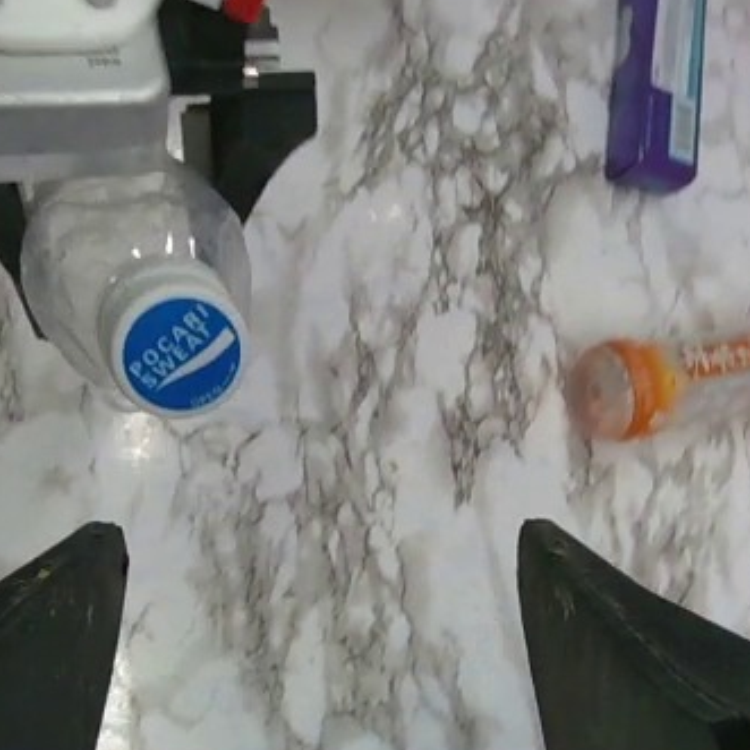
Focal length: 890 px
Prompt: With the camera turning leftward, would whatever is at the centre of the current view leave the shot earlier or later than the orange bottle at [633, 388]?
A: later
B: earlier
Response: A

Prompt: Would the white cap at [171, 329] need a longer hook than the orange bottle at [633, 388] to pull it in to the camera?
A: yes
B: no
Response: B

Prompt: If a gripper meant to grasp the leftmost of the white cap at [171, 329] or the orange bottle at [633, 388] in the image slipped onto the other one, which did it end up grasping?
A: the white cap
B: the orange bottle
Response: B

Prompt: Suppose a camera move to centre the purple box at [653, 137] is too small. Which side of centre will the purple box at [653, 137] still be on, right or left?
A: right
B: left
Response: A

Prompt: Which would you need a bigger bag to carry, the white cap at [171, 329] or the orange bottle at [633, 388]?
A: the white cap
B: the orange bottle
Response: B

